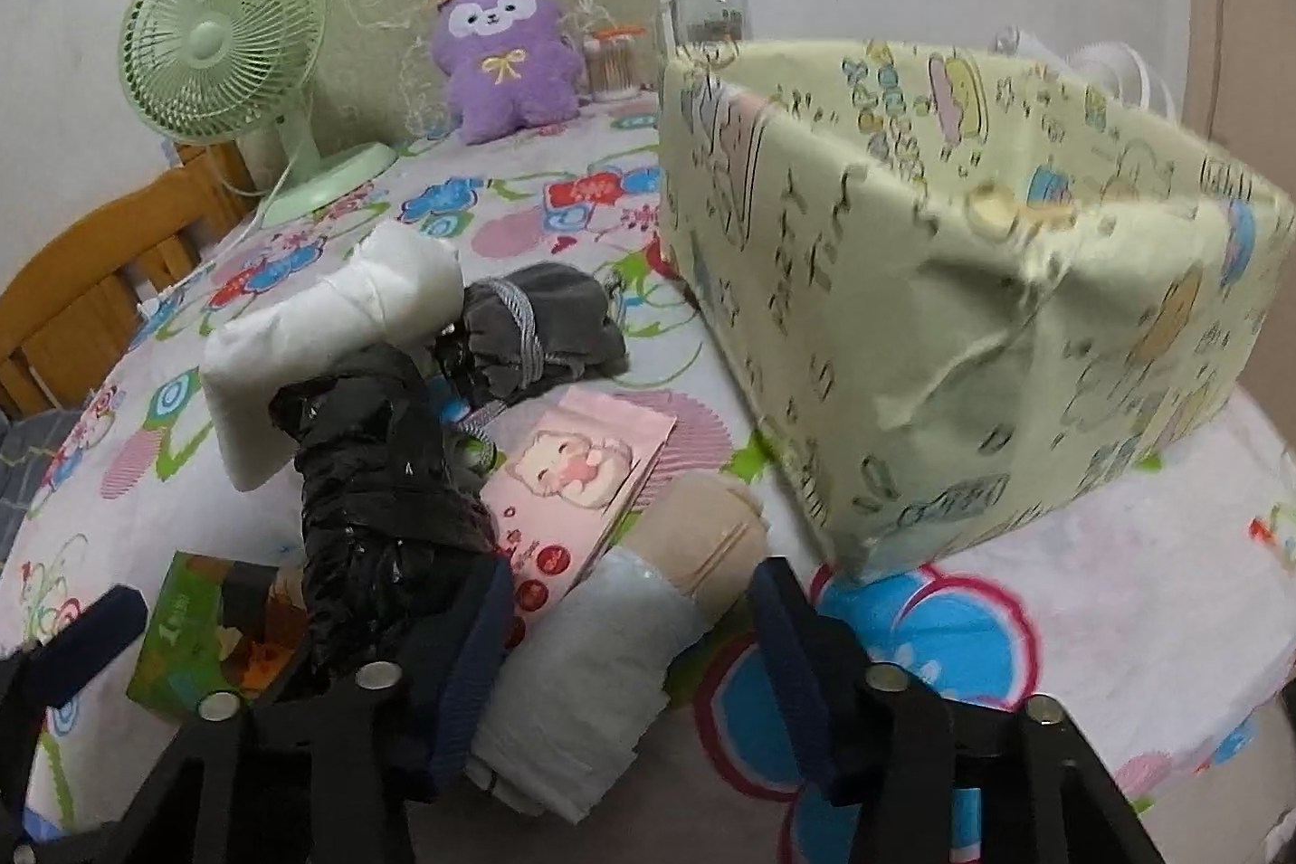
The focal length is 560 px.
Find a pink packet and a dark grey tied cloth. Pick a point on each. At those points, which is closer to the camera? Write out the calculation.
Pink packet: at (557, 496), depth ≈ 15.2 cm
Dark grey tied cloth: at (533, 328), depth ≈ 17.4 cm
Depths: 15.2 < 17.4
Answer: pink packet
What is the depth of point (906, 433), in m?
0.081
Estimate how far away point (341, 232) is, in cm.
37.5
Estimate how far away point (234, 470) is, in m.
0.136
